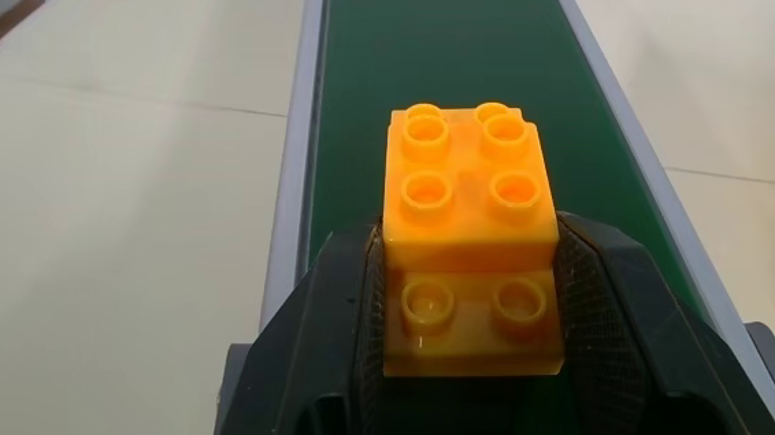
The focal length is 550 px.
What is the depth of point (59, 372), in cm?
16.1
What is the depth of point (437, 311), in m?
0.10
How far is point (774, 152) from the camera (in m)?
0.26
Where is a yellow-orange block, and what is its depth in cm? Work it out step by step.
Pixel: (466, 227)
Opposite edges: (384, 241), (558, 238)
Size in pixels = √((558 - 384)² + (241 - 238)²) = 174 px
Actual size ≈ 3.0 cm
Distance from the camera = focal length · actual size / size in pixels = 550 · 3.0 / 174 = 9.5 cm
